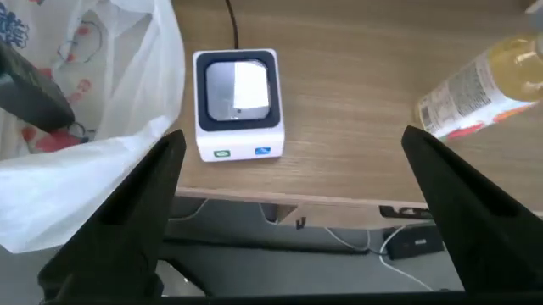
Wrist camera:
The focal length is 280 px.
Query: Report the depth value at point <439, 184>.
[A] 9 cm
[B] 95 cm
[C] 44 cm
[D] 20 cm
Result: A
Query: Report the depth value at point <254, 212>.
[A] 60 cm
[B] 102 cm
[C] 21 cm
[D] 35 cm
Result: B
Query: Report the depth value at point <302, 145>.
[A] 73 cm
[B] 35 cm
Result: B
